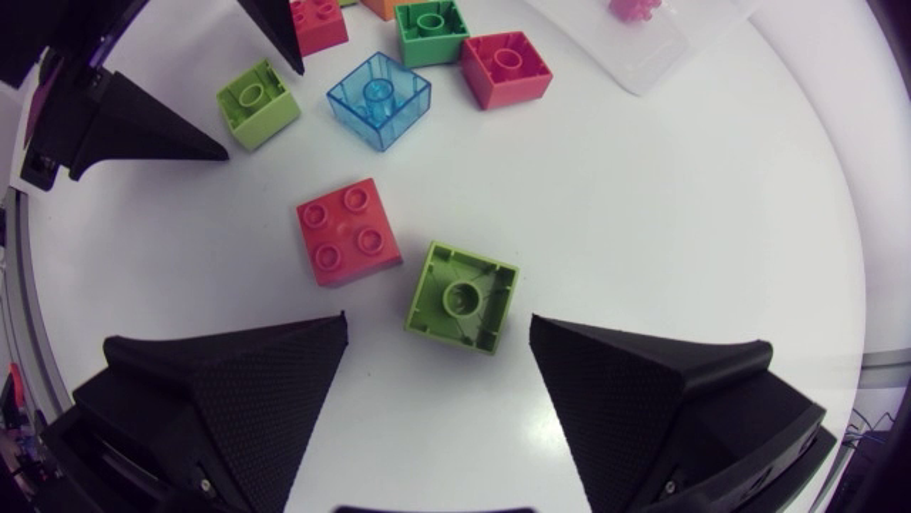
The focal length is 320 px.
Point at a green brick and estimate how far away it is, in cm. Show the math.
Location: (463, 294)
Edges: (418, 285), (505, 312)
Size in the image = sqrt((505 - 418)^2 + (312 - 285)^2) = 91 px
Real size ≈ 3.1 cm
Depth = focal length * real size / size in the image = 320 * 3.1 / 91 = 10.9 cm
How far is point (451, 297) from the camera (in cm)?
11.0
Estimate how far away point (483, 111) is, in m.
0.145
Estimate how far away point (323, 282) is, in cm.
10.7
